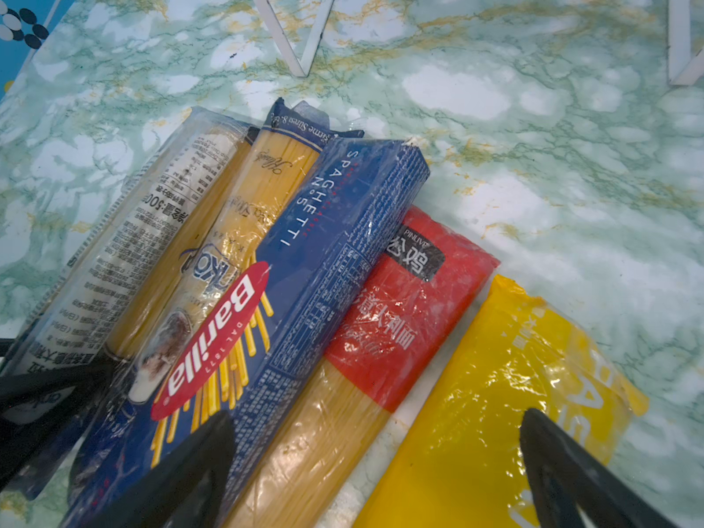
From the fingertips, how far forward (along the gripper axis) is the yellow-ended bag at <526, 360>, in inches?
1.8 in.
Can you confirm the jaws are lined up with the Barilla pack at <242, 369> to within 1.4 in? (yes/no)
No.
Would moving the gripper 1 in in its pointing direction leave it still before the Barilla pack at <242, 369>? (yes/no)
Yes.
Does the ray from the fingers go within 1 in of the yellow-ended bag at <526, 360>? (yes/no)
No.
